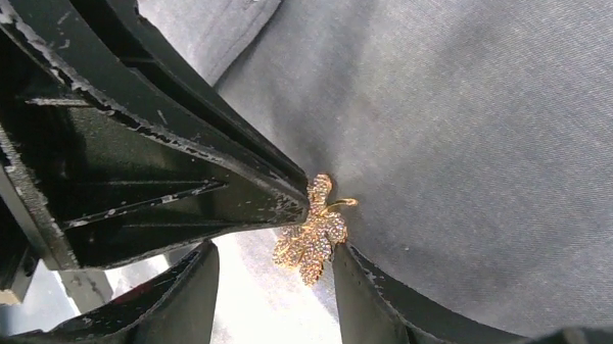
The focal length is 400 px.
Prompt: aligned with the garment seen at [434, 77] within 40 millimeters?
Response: no

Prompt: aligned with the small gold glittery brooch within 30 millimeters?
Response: yes

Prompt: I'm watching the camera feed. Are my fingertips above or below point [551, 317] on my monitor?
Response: above

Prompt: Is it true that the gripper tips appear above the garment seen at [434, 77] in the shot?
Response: no

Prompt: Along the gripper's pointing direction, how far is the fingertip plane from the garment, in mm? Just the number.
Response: 21

